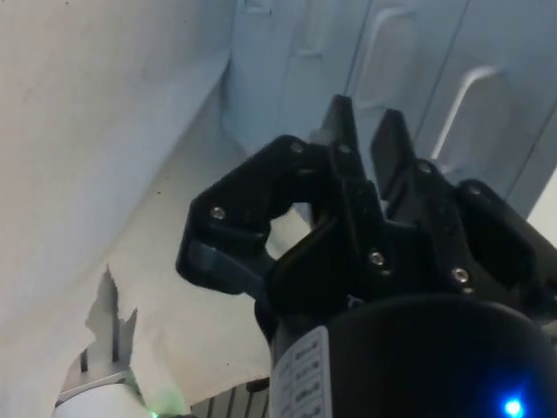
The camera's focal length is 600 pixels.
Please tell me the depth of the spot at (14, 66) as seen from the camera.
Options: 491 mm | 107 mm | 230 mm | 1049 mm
491 mm
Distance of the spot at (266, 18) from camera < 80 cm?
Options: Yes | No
Yes
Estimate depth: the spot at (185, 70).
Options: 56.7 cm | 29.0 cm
56.7 cm
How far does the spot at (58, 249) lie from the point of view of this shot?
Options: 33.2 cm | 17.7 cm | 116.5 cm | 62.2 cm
62.2 cm
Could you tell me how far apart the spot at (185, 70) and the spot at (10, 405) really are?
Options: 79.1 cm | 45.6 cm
45.6 cm
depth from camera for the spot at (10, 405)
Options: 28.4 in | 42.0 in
28.4 in
